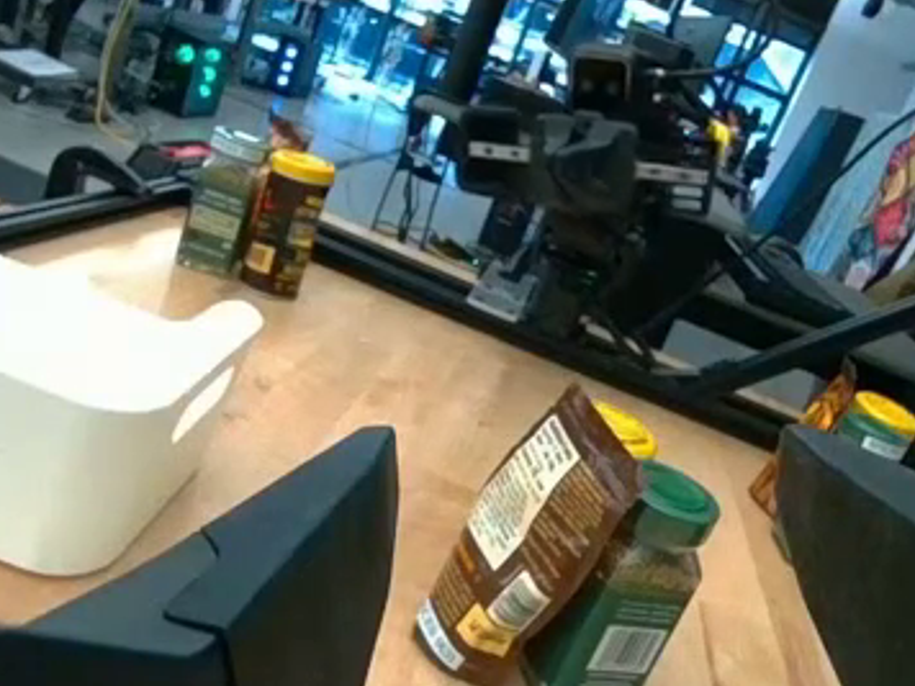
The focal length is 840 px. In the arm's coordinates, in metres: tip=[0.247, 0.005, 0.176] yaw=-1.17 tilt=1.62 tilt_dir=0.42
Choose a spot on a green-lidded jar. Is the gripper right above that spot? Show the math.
Green-lidded jar: pixel (592, 653)
Going straight down, the gripper lands: below the picture
Gap right in the picture ≈ 0.084 m
Gap up in the picture ≈ 0.184 m
Picture right, in the arm's axes = (cos(yaw), sin(yaw)) = (cos(-1.17), sin(-1.17)) = (0.390, -0.921)
Picture up, in the arm's axes = (-sin(yaw), cos(yaw)) = (0.921, 0.390)
Move = gap right * picture right + gap up * picture up = 0.084 * (0.390, -0.921) + 0.184 * (0.921, 0.390) = (0.202, -0.006) m
New position = tip + move = (0.247, 0.005) + (0.202, -0.006) = (0.449, -0.001) m
Length of the move = sqrt(0.202^2 + (-0.006)^2) = 0.202 m
Lined up (within 0.02 m)? 0.202 >= 0.02, so no
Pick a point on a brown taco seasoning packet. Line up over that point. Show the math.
Brown taco seasoning packet: pixel (559, 497)
Going straight down, the gripper lands: below the picture
Gap right in the picture ≈ 0.048 m
Gap up in the picture ≈ 0.199 m
Picture right, in the arm's axes = (cos(yaw), sin(yaw)) = (cos(-1.17), sin(-1.17)) = (0.390, -0.921)
Picture up, in the arm's axes = (-sin(yaw), cos(yaw)) = (0.921, 0.390)
Move = gap right * picture right + gap up * picture up = 0.048 * (0.390, -0.921) + 0.199 * (0.921, 0.390) = (0.202, 0.033) m
New position = tip + move = (0.247, 0.005) + (0.202, 0.033) = (0.449, 0.038) m
Length of the move = sqrt(0.202^2 + 0.033^2) = 0.205 m
Lined up already (within 0.02 m)? 0.205 >= 0.02, so no
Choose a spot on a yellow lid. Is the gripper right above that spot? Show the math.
Yellow lid: pixel (633, 432)
Going straight down, the gripper lands: below the picture
Gap right in the picture ≈ 0.075 m
Gap up in the picture ≈ 0.230 m
Picture right, in the arm's axes = (cos(yaw), sin(yaw)) = (cos(-1.17), sin(-1.17)) = (0.390, -0.921)
Picture up, in the arm's axes = (-sin(yaw), cos(yaw)) = (0.921, 0.390)
Move = gap right * picture right + gap up * picture up = 0.075 * (0.390, -0.921) + 0.230 * (0.921, 0.390) = (0.241, 0.021) m
New position = tip + move = (0.247, 0.005) + (0.241, 0.021) = (0.488, 0.026) m
Length of the move = sqrt(0.241^2 + 0.021^2) = 0.242 m
Lined up (within 0.02 m)? 0.242 >= 0.02, so no
